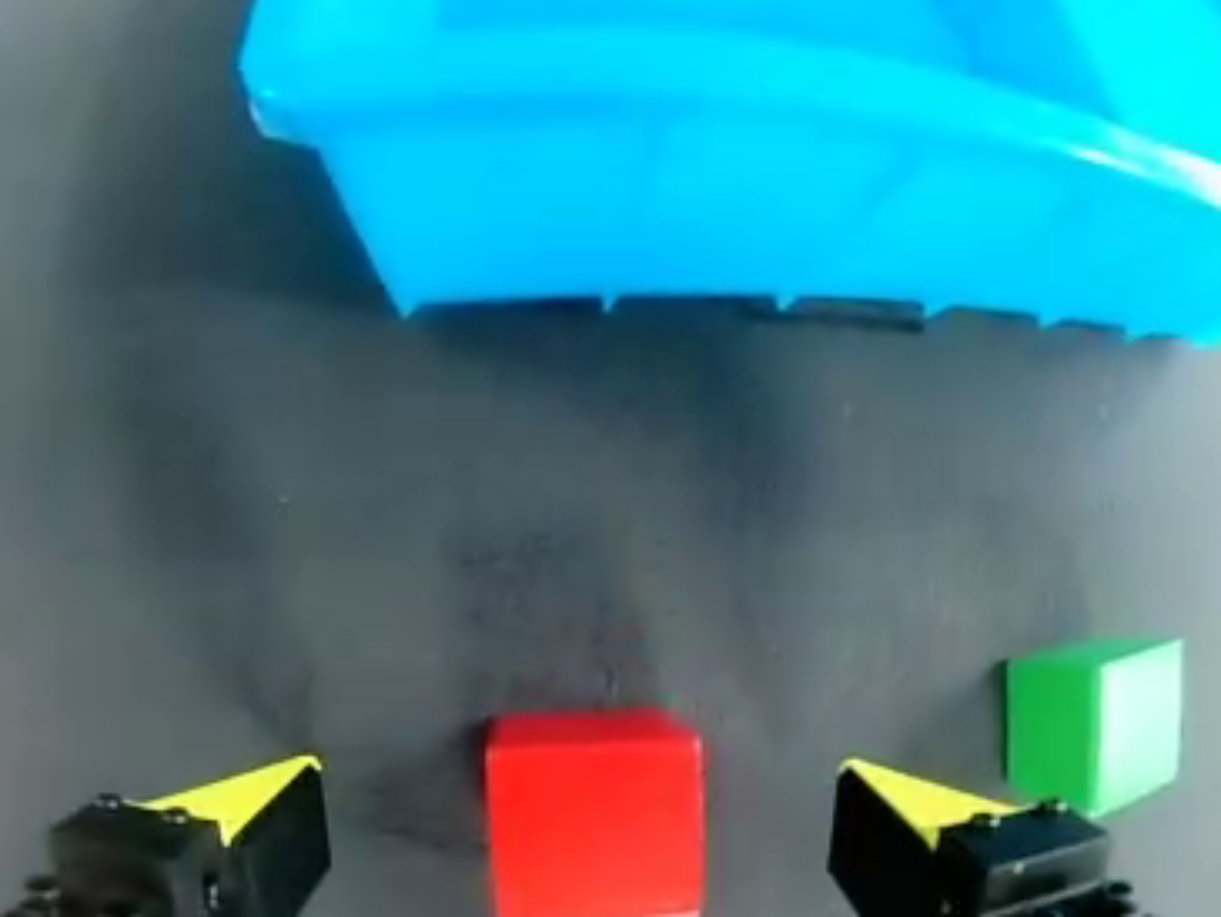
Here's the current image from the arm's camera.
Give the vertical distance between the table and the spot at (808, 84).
roughly 2.8 inches

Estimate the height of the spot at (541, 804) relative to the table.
roughly 1.0 inches

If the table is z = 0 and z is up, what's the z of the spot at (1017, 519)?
roughly 0.0 inches

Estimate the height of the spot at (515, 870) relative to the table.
roughly 1.1 inches

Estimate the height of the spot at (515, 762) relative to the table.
roughly 1.0 inches

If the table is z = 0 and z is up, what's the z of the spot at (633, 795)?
roughly 1.1 inches

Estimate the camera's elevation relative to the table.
roughly 4.8 inches

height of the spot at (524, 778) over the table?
roughly 1.0 inches

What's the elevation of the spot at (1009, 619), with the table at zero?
roughly 0.0 inches

